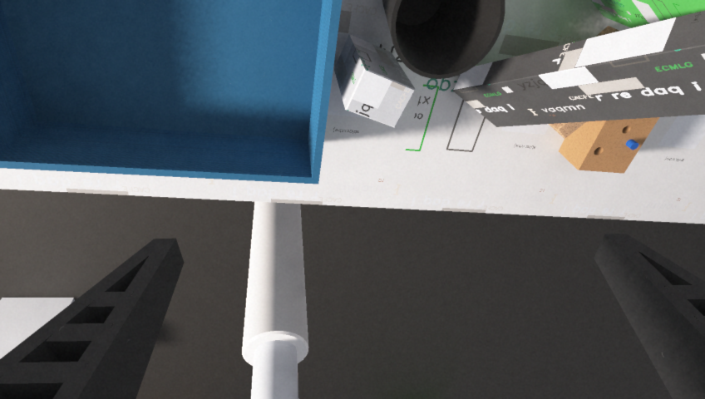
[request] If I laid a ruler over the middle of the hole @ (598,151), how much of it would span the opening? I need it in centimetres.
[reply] Approx. 1 centimeter
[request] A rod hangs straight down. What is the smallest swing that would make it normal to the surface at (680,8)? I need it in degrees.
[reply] Approx. 90°
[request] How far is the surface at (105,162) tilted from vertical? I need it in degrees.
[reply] Approx. 1°
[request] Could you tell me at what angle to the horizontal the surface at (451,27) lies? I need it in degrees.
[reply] Approx. 82°
